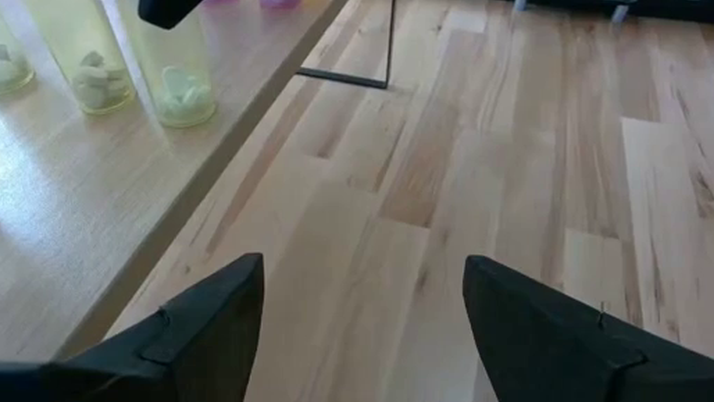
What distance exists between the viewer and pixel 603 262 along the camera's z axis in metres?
0.302

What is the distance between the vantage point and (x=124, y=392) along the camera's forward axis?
4.4 cm

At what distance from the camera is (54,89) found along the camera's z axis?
18.1cm

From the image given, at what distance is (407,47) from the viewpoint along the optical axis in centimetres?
48.4

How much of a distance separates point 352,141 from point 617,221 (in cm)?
20.7

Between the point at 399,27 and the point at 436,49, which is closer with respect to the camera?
the point at 436,49

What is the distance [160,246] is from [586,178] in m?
0.323

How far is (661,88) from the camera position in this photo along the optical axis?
433 mm

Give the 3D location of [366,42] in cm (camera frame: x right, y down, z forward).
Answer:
(0.9, -17.4, 49.4)

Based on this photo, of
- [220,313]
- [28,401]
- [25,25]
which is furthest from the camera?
[25,25]

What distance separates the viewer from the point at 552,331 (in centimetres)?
7.5

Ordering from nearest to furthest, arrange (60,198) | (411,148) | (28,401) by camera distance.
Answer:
(28,401) → (60,198) → (411,148)

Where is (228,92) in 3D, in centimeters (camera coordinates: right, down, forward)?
(-5.2, -4.4, 18.0)

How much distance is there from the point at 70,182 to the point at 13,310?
0.048 m

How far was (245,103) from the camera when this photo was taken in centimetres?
17.5

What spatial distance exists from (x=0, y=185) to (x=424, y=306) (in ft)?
0.728

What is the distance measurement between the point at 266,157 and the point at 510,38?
30.9 cm

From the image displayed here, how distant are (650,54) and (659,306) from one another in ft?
1.020

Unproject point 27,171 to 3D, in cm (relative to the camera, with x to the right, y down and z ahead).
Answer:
(-11.5, -1.0, 14.9)

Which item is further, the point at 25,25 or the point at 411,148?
the point at 411,148

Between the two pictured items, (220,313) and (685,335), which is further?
(685,335)

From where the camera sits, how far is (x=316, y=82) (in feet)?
1.444

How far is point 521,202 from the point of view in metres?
0.336
